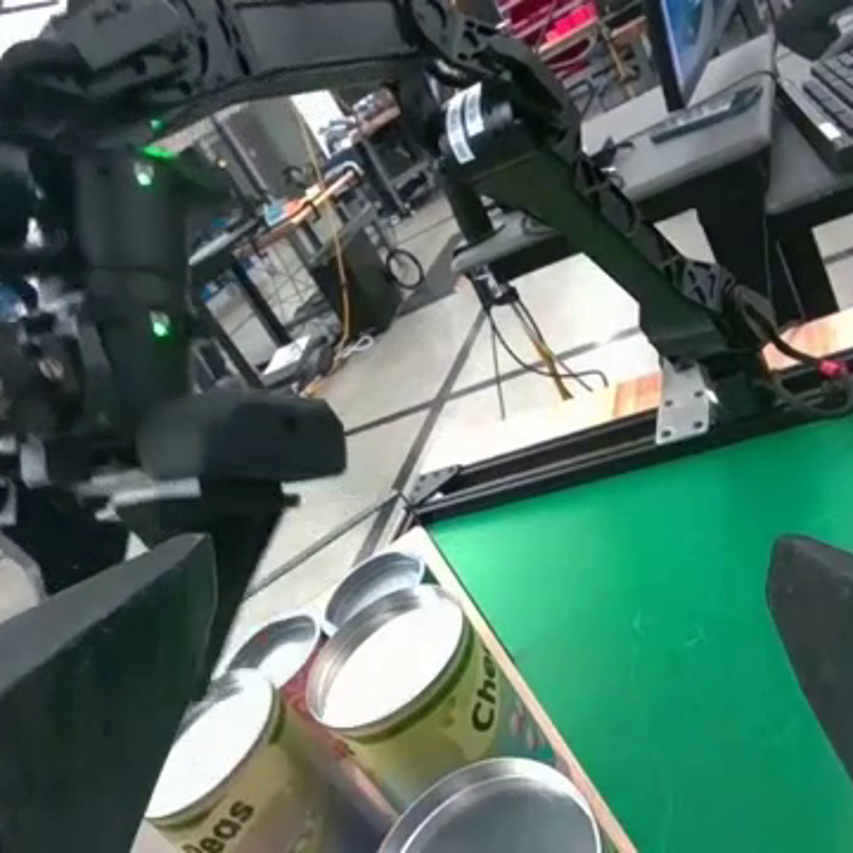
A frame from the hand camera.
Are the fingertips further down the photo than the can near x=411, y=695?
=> No.
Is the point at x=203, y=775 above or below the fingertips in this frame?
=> Below.
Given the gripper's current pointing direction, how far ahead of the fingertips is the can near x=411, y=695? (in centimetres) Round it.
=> Approximately 12 cm.
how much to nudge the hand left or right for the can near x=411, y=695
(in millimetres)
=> Left by 16 mm.
